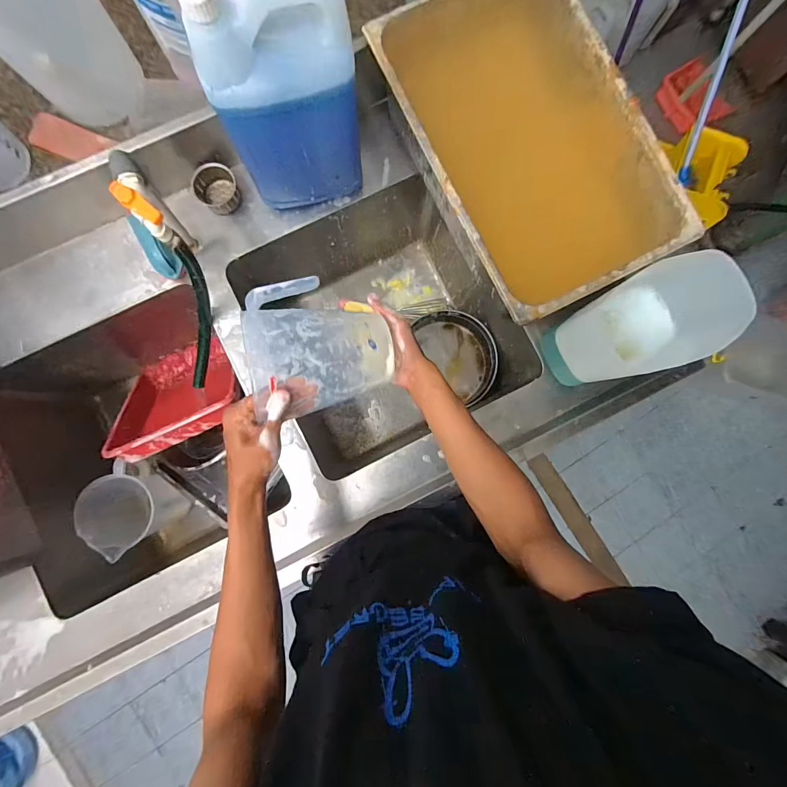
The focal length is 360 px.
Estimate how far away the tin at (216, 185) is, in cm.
65.1
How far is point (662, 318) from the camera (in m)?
0.487
